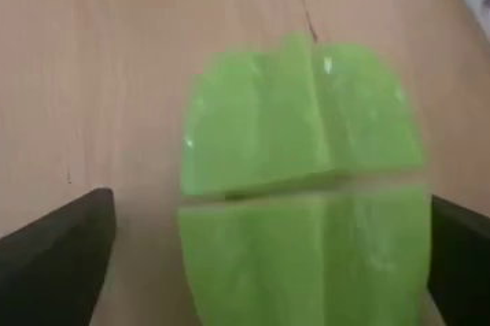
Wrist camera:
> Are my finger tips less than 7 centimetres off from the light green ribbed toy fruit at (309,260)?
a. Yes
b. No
a.
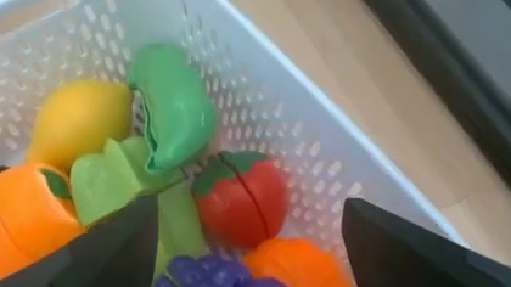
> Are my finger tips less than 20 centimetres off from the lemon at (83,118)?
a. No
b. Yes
b.
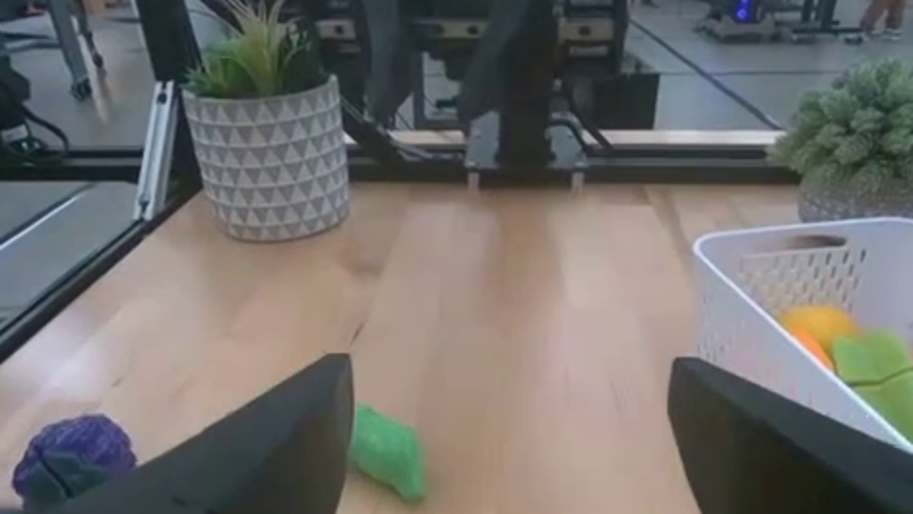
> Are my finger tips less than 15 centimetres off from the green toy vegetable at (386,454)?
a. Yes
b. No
b.
